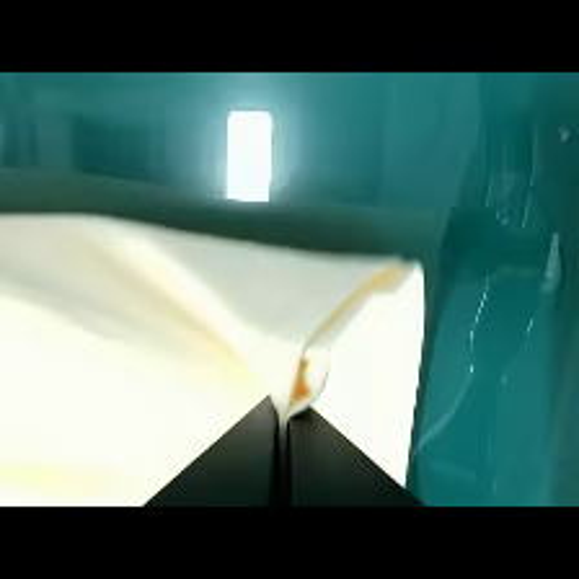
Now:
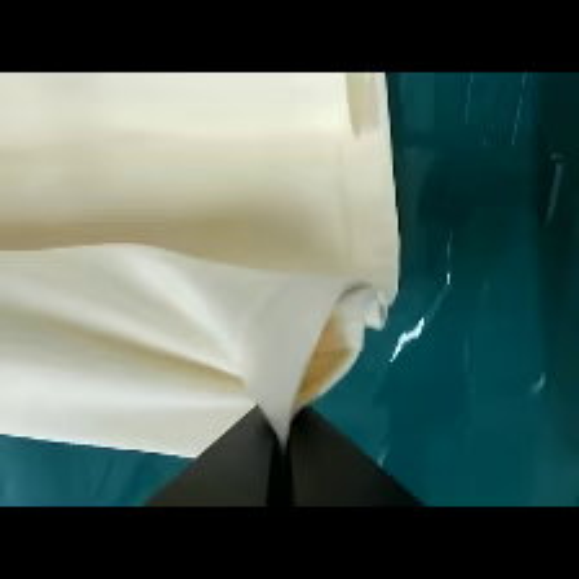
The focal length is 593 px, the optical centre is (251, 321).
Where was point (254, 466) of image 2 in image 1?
on the gripper
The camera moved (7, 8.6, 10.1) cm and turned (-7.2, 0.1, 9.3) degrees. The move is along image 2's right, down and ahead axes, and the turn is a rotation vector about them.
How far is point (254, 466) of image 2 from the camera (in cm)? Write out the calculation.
In image 1: it moves with the camera, so can't triangulate
Depth: about 11.9 cm
